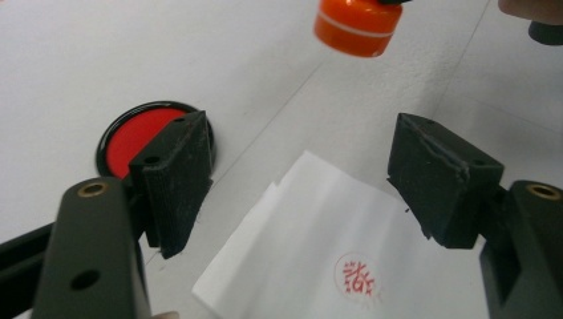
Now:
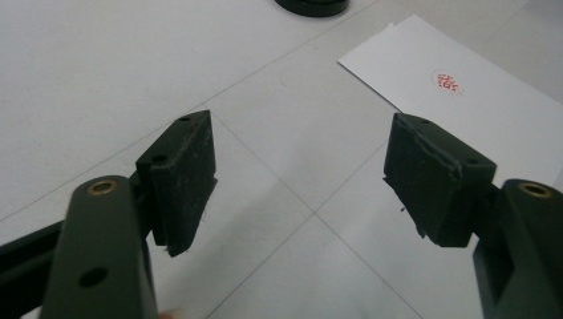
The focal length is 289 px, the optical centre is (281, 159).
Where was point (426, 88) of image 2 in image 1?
[328, 298]
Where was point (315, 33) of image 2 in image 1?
hidden
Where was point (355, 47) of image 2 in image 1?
[221, 244]
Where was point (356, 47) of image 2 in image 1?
[223, 244]
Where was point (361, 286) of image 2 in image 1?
out of view
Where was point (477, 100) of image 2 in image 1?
[404, 297]
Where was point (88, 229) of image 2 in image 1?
on the gripper
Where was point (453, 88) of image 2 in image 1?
[367, 283]
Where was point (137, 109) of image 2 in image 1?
out of view
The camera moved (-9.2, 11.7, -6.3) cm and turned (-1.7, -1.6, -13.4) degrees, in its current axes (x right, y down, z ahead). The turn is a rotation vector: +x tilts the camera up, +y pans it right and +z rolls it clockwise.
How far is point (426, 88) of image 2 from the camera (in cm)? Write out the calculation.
In image 1: (328, 298)
Lens distortion: small
Corrected for the turn = (328, 298) rotated by (1.7, 1.6, 13.4) degrees = (303, 296)
Disparity in y = 296 - 88 = 208 px
Pixels from centre = 296 - 159 = 137 px
Depth = (focal length * move down - pixels from centre * move ahead) / disparity = (289 * 11.7 - 137 * (-6.3)) / 208 = (3381.3 - (-863.1)) / 208 = 4244.4 / 208 = 20.4 cm
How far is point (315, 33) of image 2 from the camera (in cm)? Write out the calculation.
In image 1: hidden, so can't triangulate
Depth by eye ~ 21.9 cm
